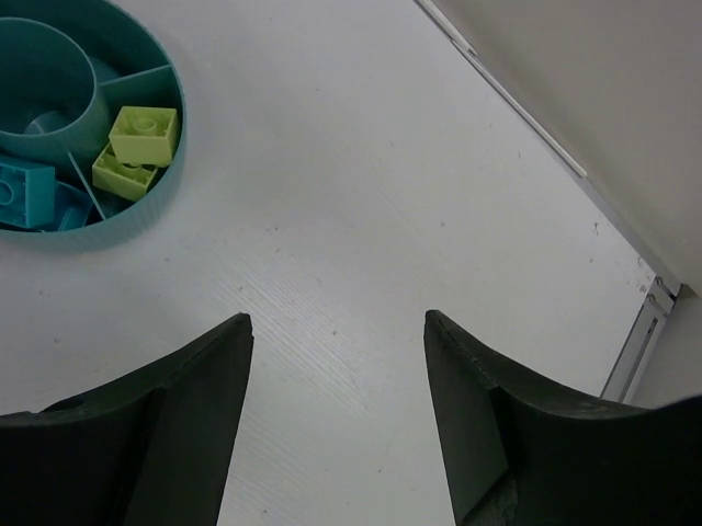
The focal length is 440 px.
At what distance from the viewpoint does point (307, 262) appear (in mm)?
372

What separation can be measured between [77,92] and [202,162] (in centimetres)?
10.0

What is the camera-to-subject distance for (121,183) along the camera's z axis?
0.838 ft

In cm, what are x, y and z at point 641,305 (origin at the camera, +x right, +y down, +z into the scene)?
(34.6, 4.7, 51.6)

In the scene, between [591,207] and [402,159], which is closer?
[402,159]

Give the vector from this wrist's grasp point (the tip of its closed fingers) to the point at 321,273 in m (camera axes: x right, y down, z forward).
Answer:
(-0.022, -0.013, 0.226)

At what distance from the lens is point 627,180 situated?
507mm

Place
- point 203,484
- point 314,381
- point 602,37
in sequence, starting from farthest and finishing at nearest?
point 602,37, point 314,381, point 203,484

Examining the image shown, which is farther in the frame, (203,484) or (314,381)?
(314,381)

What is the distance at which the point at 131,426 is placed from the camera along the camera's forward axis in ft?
0.224

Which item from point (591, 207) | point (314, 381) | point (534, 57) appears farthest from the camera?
point (591, 207)

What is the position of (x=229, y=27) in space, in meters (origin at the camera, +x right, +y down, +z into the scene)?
(-0.109, -0.210, 0.378)

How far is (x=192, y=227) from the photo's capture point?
0.342 meters

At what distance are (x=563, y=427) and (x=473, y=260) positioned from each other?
39.8 centimetres

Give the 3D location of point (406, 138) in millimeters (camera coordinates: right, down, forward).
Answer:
(52, -126, 428)

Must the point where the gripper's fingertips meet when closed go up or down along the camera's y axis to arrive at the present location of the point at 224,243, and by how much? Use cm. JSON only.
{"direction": "up", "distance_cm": 3.7}

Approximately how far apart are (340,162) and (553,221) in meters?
0.254

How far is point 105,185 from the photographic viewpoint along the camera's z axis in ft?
0.851

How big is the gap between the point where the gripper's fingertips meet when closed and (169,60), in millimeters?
210

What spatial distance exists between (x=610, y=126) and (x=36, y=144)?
1.703 feet

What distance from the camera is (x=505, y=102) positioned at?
1.589ft

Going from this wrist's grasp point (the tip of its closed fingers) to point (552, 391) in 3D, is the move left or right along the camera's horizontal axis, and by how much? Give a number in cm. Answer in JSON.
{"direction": "right", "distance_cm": 4.1}

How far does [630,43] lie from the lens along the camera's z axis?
398 millimetres

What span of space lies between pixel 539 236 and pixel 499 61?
206mm

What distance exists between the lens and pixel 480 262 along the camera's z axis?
17.25 inches

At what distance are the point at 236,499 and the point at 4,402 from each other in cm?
17.1
